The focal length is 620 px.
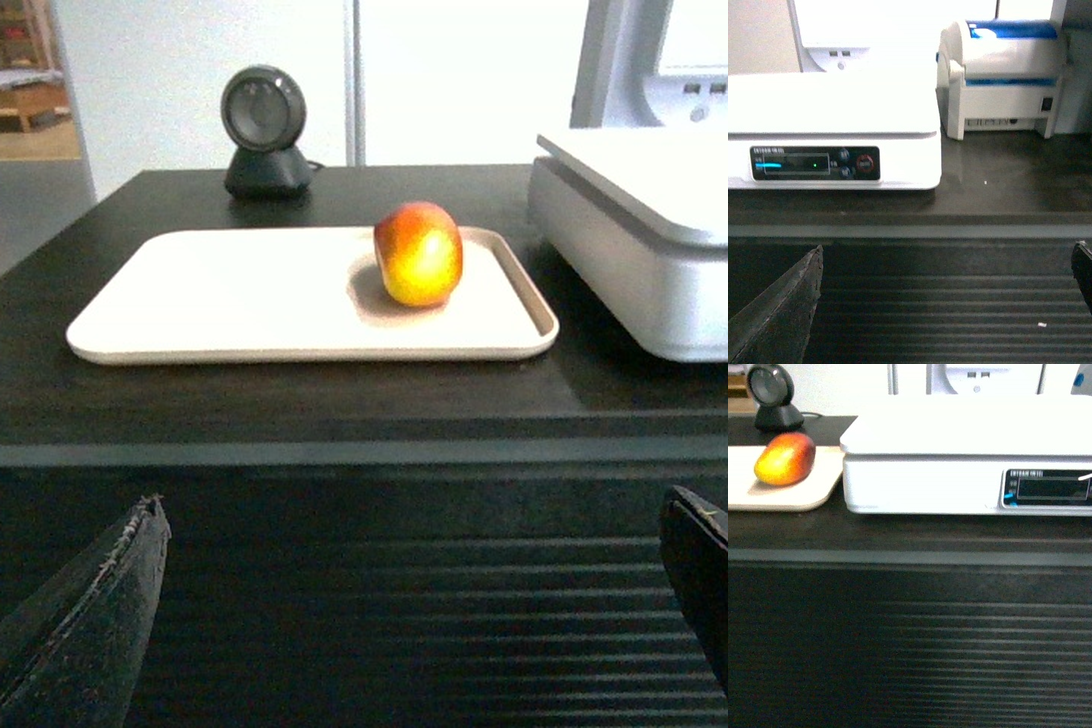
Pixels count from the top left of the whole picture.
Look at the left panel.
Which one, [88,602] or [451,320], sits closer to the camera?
[88,602]

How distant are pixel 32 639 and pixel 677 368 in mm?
357

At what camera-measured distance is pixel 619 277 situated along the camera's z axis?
0.362 meters

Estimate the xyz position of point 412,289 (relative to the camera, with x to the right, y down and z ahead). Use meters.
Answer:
(0.031, -0.049, 0.397)

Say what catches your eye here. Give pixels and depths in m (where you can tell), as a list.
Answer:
- beige tray (236, 296)
- dark red mango (419, 255): 0.396 m
- black round scanner (265, 129): 0.670 m
- white scale (683, 243): 0.303 m
- dark checkout counter (311, 394): 0.334 m

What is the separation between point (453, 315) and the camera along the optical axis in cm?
41.0

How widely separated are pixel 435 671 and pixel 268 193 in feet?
1.683

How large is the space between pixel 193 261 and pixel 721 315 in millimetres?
386

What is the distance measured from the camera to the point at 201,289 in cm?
45.9

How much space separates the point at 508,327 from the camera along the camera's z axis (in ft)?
1.298

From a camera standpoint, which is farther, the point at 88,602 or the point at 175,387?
the point at 175,387

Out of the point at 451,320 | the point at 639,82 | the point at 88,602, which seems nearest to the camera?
the point at 88,602

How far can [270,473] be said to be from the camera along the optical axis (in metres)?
0.334

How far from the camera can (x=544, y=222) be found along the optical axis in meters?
0.505

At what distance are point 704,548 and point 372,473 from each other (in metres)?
0.253

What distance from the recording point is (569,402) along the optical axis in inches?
12.68

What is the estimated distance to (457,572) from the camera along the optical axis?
360mm

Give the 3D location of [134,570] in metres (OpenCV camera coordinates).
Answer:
(-0.033, 0.030, 0.087)
